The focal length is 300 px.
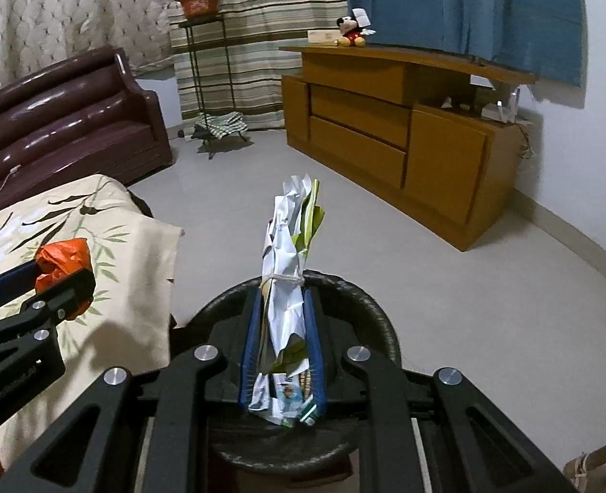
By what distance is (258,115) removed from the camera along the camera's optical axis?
6.831 ft

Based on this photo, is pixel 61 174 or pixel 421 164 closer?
pixel 421 164

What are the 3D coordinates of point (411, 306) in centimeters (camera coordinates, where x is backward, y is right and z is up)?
(-90.6, 35.0, -19.6)

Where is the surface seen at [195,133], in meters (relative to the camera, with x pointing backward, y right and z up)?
(-1.877, -0.742, 0.783)

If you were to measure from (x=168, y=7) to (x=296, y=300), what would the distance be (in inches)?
101.79

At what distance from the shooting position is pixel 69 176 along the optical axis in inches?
50.93

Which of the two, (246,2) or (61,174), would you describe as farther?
(246,2)

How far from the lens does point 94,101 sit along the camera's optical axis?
1.624m

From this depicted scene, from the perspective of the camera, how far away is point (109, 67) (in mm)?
1604

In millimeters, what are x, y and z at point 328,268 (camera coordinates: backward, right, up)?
(-1067, 91, -80)

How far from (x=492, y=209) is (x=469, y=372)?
2.309 feet

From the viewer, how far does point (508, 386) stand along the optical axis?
2.073 ft

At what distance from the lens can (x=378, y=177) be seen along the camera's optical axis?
1319 millimetres

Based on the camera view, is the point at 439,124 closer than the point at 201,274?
Yes

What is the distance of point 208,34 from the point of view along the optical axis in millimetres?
1601

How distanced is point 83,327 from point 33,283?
6.5 cm

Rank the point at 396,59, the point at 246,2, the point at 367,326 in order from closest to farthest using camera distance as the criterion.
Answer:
the point at 367,326 → the point at 396,59 → the point at 246,2

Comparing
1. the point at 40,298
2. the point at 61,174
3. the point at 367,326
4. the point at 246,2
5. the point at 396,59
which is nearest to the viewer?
the point at 40,298

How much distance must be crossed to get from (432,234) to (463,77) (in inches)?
28.12

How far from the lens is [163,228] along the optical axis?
319mm

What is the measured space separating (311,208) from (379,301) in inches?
33.52

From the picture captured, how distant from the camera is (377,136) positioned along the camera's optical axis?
120.6cm

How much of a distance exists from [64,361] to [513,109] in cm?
127.8
